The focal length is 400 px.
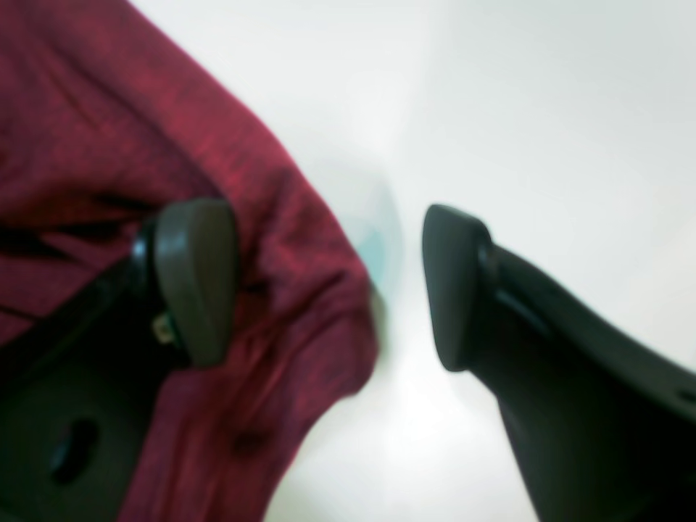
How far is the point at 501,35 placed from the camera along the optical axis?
0.129 metres

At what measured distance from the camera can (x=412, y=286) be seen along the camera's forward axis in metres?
0.128

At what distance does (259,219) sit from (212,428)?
5.8cm

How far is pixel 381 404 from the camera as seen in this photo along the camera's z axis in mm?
128

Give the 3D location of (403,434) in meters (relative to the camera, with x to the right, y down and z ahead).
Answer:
(0.018, 0.057, 0.130)

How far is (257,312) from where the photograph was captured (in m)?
0.107

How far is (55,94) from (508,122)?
129mm

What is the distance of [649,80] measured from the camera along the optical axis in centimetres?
14.4

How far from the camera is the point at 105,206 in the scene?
97mm

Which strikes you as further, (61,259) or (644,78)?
(644,78)

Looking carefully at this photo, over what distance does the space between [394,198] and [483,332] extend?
0.057 m

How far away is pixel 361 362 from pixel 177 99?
8.3cm

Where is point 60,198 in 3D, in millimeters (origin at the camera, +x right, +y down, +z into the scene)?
(-70, -15, 93)

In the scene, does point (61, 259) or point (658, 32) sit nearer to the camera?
point (61, 259)

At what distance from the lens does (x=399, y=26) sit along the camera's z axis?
12.1cm

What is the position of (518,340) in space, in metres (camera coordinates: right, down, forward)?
(0.030, 0.014, 0.073)

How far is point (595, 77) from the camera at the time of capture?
13.8 cm

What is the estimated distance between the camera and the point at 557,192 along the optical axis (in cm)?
13.8

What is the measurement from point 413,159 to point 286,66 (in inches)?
1.84

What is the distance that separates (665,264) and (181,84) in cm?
17.3
